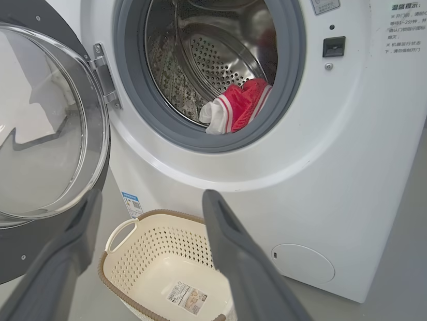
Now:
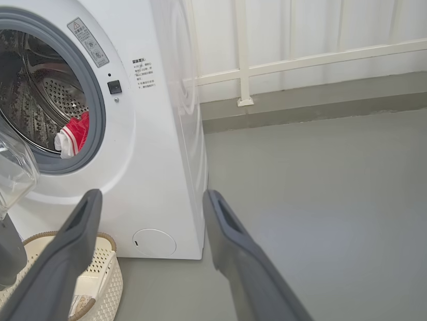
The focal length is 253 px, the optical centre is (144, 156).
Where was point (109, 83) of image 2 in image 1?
[326, 41]
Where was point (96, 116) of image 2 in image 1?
[284, 87]
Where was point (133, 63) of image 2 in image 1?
[393, 9]
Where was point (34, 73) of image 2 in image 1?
[183, 28]
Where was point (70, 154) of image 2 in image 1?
[220, 130]
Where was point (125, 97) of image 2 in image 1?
[347, 63]
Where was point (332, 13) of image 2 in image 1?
out of view
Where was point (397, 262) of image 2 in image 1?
out of view
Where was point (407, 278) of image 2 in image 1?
out of view
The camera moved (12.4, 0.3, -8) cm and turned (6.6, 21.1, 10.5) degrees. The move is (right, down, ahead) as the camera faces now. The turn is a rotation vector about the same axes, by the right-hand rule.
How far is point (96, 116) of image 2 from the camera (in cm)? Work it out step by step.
In image 1: (284, 87)
Lens distortion: small
With the camera's turn undone = (284, 87) rotated by (-6.6, -21.1, -10.5) degrees = (167, 110)
Shift in x = 167 - 96 = 71 px
Pixels from centre = 167 - 144 = 23 px
Depth = (focal length × move right - pixels from centre × move ahead) / shift = (253 × 12.4 - 23 × (-8)) / 71 = (3137.2 - (-184)) / 71 = 3321.2 / 71 = 46.8 cm
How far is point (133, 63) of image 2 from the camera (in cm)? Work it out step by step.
In image 1: (393, 9)
Lens distortion: too large to triangulate
Estimated depth ≈ 37.9 cm
